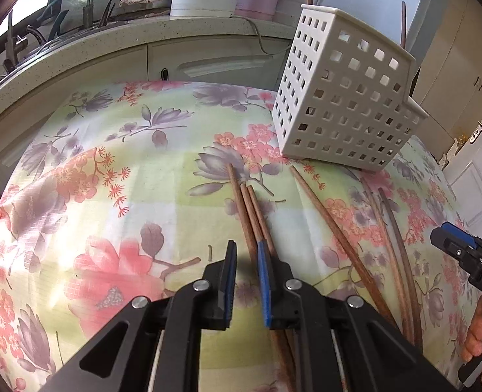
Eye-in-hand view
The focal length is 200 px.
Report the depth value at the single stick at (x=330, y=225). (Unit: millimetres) 157 mm.
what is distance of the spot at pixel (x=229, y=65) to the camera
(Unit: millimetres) 445 mm.
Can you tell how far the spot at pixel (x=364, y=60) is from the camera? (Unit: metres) 0.103 m.
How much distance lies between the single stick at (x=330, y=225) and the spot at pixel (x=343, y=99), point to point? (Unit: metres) 0.106 m.
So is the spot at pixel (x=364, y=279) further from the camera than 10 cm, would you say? Yes.
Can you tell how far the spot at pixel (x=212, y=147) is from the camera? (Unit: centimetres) 18.8 cm.
